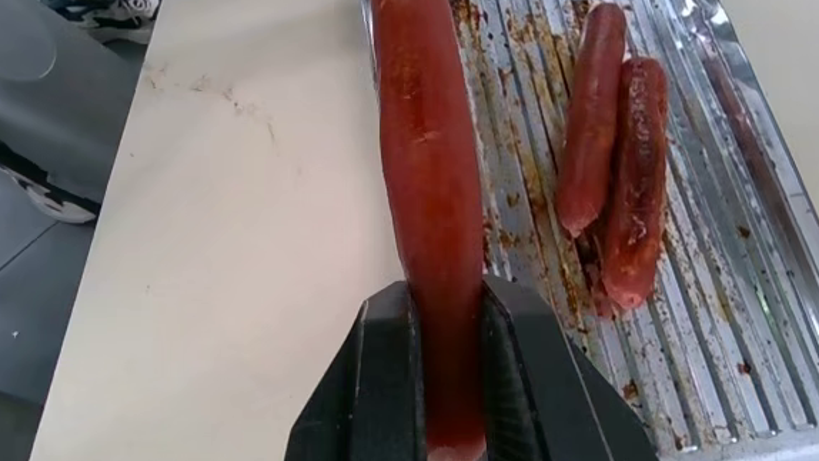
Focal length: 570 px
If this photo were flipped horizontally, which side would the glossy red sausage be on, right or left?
Left.

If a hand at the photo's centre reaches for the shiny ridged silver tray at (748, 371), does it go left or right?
Right.

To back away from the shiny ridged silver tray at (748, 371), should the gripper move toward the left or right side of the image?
Left.

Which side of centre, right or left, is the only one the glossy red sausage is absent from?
Left.

